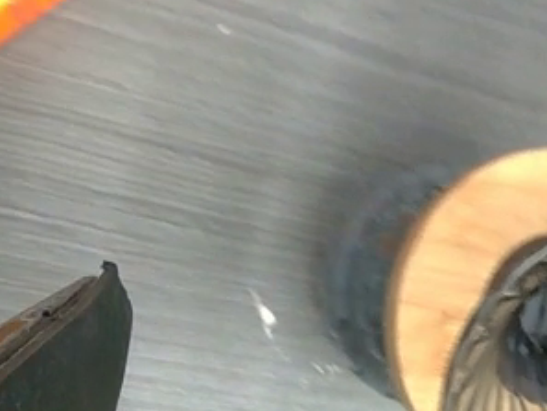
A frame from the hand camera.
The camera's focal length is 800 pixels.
From where the picture was taken, point column 177, row 240 is about 34.8 cm away.
Relative to the camera, point column 525, row 391 sits at a depth of 26.0 cm.
The distance from the camera to point column 72, row 91 minus the distance to point column 83, row 330 comes out to 20.8 cm.
Point column 174, row 393 lies at roughly 34.8 cm from the camera.
From the look of it, point column 286, row 32 is 35.8 cm from the camera.
